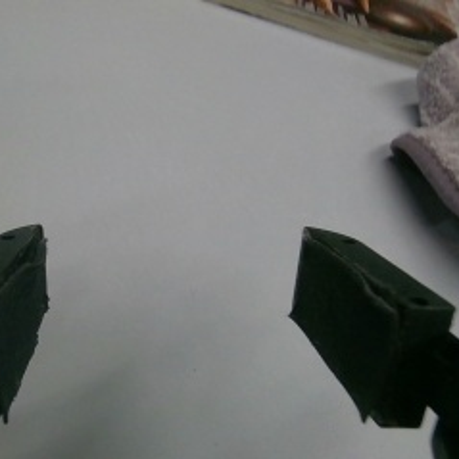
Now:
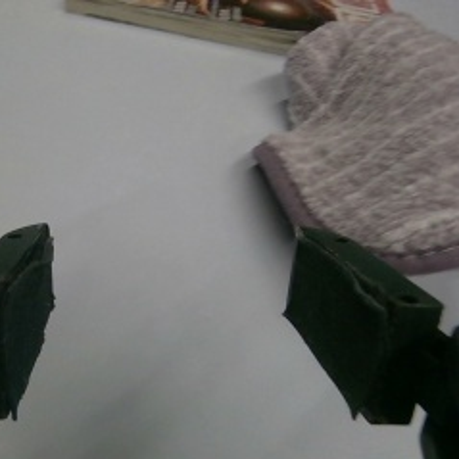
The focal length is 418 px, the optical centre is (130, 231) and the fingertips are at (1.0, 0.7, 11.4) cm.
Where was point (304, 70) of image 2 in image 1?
[443, 75]
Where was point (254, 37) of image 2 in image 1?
[381, 44]
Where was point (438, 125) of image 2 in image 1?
out of view
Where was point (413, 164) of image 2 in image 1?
out of view
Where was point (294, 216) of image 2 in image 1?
[448, 198]
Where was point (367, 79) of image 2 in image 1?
out of view
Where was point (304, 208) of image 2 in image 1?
out of view
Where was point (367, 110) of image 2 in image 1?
out of view
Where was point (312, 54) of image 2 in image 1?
[453, 61]
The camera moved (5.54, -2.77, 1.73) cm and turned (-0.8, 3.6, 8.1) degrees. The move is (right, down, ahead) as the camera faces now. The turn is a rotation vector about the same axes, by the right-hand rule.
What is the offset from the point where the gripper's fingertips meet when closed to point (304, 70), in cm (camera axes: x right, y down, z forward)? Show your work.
Same point in image 1: (443, 75)
Lens distortion: small
Corrected for the turn = (443, 75) rotated by (0.8, -3.6, -8.1) degrees = (381, 36)
Shift in x = 381 - 304 = 77 px
Pixels from centre = 381 - 130 = 251 px
Depth = (focal length * move right - pixels from centre * move ahead) / shift = (418 * 5.54 - 251 * 1.73) / 77 = (2315.72 - 434.23) / 77 = 1881.49 / 77 = 24.4 cm
Right of the camera = (x - centre x) * depth / focal length = (304 - 130) * 24.4 / 418 = 10.2 cm
Down from the camera = (y - centre y) * depth / focal length = (70 - 231) * 24.4 / 418 = -9.4 cm
Offset = (right, down, depth) - fingertips = (10.2, -9.4, 24.4) - (1.0, 0.7, 11.4) = (9.2, -10.1, 13.0) cm
Would closing now pinch that exact spot? no
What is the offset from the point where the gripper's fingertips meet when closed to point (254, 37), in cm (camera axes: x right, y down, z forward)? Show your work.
Same point in image 1: (381, 44)
Lens distortion: small
Corrected for the turn = (381, 44) rotated by (0.8, -3.6, -8.1) degrees = (320, 12)
Shift in x = 320 - 254 = 66 px
Pixels from centre = 320 - 130 = 190 px
Depth = (focal length * move right - pixels from centre * move ahead) / shift = (418 * 5.54 - 190 * 1.73) / 66 = (2315.72 - 328.7) / 66 = 1987.02 / 66 = 30.1 cm
Right of the camera = (x - centre x) * depth / focal length = (254 - 130) * 30.1 / 418 = 8.9 cm
Down from the camera = (y - centre y) * depth / focal length = (37 - 231) * 30.1 / 418 = -14.0 cm
Offset = (right, down, depth) - fingertips = (8.9, -14.0, 30.1) - (1.0, 0.7, 11.4) = (7.9, -14.7, 18.7) cm
Would closing now pinch that exact spot? no
